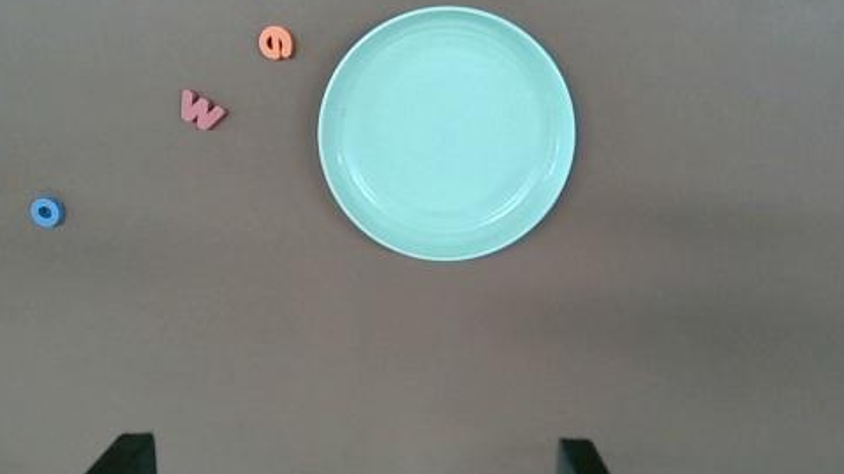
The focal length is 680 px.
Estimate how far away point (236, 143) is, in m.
0.562
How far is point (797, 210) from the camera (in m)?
0.554
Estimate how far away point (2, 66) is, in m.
0.554
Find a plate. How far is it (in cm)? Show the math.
Pixel: (448, 118)
Edge pixels: (319, 133), (575, 133)
Size in pixels = 575 - 319 = 256 px
True size ~ 19.8 cm
Depth = focal length * true size / size in pixels = 680 * 19.8 / 256 = 52.6 cm
